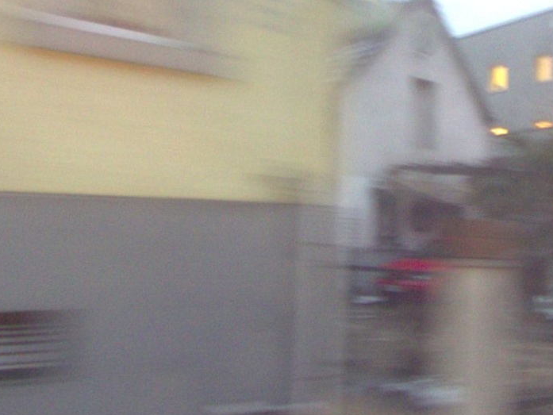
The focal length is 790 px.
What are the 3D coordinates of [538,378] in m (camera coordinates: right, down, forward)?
(2.85, 1.80, 8.19)

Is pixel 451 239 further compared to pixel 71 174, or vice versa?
pixel 71 174

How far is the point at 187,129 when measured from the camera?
202 inches

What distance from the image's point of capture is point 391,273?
5214mm

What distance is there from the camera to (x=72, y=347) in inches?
183

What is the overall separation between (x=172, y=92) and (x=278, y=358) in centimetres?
179

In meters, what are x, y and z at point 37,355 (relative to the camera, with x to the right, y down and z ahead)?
(-1.31, 0.81, 4.72)

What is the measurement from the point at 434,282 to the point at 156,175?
5.97ft

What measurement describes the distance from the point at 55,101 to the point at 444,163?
40.8 ft

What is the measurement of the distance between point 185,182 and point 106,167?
1.59 feet

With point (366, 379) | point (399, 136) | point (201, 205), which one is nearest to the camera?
point (201, 205)

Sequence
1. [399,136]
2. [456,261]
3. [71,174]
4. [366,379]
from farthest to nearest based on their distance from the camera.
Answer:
[399,136]
[366,379]
[71,174]
[456,261]

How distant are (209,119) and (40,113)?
102cm

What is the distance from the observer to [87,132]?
482cm

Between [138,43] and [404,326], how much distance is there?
2.27 metres

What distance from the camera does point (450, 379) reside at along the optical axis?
739cm

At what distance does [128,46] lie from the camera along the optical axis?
486 cm

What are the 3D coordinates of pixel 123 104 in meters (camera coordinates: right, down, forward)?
(-0.87, -0.57, 4.93)

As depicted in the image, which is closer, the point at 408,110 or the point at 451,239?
the point at 451,239

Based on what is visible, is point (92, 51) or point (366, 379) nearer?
point (92, 51)

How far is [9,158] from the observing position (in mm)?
4570

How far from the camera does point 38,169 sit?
4.68m

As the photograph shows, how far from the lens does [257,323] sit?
5.28 metres
